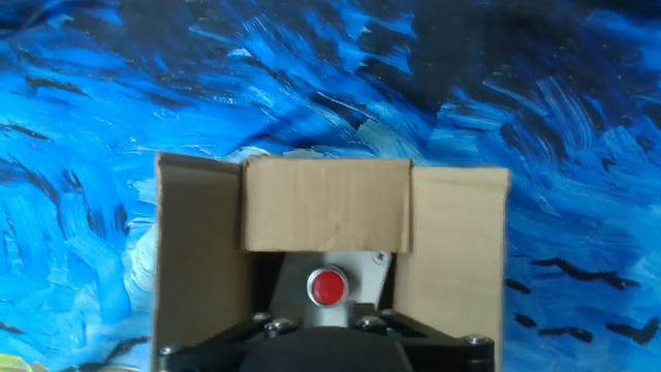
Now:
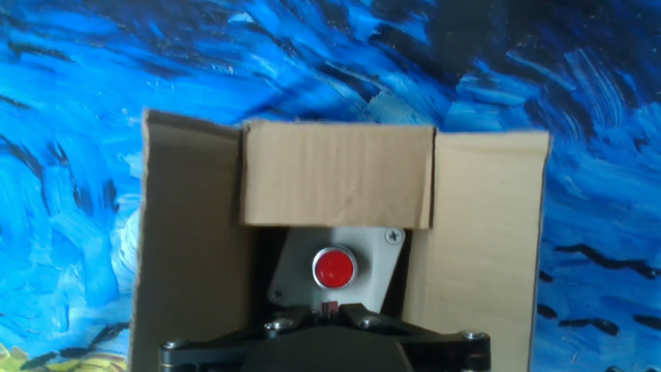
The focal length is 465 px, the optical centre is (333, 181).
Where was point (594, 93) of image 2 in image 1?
[565, 118]
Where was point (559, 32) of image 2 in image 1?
[532, 62]
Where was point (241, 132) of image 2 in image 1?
[241, 167]
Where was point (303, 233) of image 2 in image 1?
[298, 256]
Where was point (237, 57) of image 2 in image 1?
[236, 88]
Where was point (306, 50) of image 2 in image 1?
[299, 81]
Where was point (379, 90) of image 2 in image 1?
[366, 118]
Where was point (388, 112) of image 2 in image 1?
[376, 137]
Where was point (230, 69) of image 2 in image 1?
[230, 100]
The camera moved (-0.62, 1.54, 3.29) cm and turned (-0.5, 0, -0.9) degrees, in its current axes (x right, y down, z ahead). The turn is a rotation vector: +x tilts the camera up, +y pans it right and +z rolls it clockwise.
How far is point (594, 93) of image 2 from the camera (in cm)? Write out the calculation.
Same point in image 1: (565, 118)
Lens distortion: small
Corrected for the turn = (565, 118) rotated by (0.5, 0, 0.9) degrees = (566, 118)
Parallax in x = 566 − 594 = -28 px
Pixels from centre = 566 − 333 = 233 px
Depth = (focal length × move right − pixels from centre × move ahead) / parallax = (465 × (-0.62) − 233 × 3.29) / (-28) = (-288.3 − 766.57) / (-28) = -1054.87 / (-28) = 37.7 cm
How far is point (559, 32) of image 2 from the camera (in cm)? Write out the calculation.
Same point in image 1: (532, 62)
Lens distortion: small
Corrected for the turn = (532, 62) rotated by (0.5, 0, 0.9) degrees = (534, 61)
Parallax in y = 61 − 32 = 29 px
Pixels from centre = 61 − 181 = -120 px
Depth = (focal length × move down − pixels from centre × move ahead) / parallax = (465 × 1.54 − (-120) × 3.29) / 29 = (716.1 − (-394.8)) / 29 = 1110.9 / 29 = 38.3 cm
